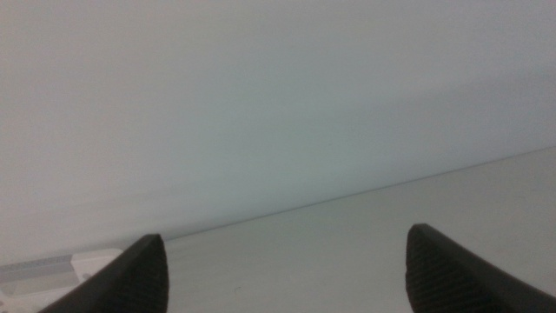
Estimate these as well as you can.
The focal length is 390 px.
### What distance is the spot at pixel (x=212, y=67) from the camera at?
~528 mm

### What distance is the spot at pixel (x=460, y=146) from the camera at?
~683 mm

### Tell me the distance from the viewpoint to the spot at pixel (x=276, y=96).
~561 mm

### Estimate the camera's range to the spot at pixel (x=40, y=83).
~500 mm

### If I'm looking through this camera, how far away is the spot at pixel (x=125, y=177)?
~567 mm

